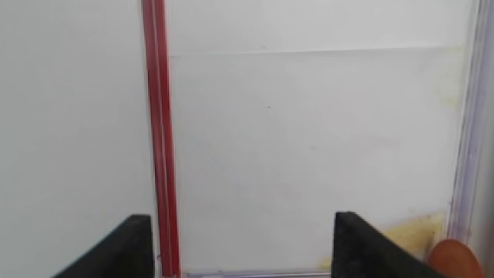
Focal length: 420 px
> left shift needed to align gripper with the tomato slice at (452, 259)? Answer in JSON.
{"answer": false}
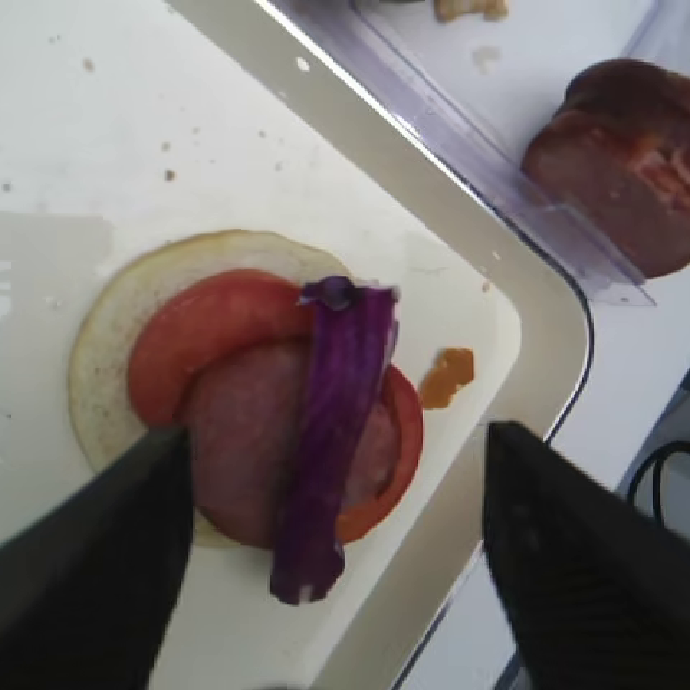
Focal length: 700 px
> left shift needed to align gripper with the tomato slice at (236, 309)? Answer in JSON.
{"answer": true}
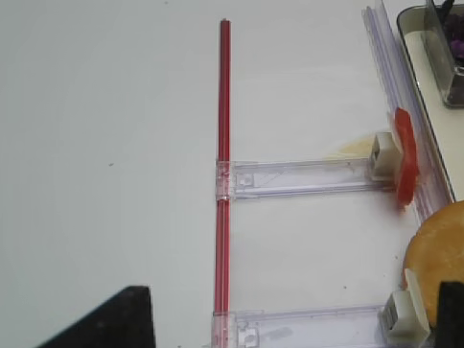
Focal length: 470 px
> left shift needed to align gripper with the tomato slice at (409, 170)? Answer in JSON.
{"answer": false}
